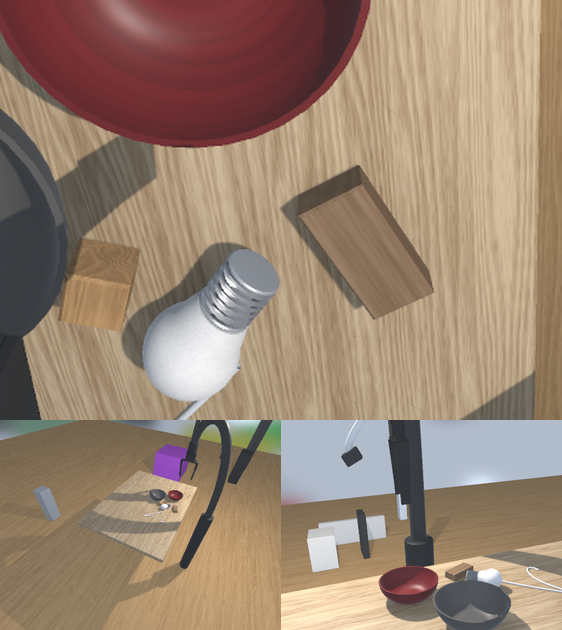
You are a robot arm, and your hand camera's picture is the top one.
The gap from the gripper tips to the bulb is around 0.231 m.
The cube at x=98, y=284 is positioned to the gripper's left.
Ignoring sideways offset, the cube at x=98, y=284 is ahead of the fingertips along the approach axis by 0.177 m.
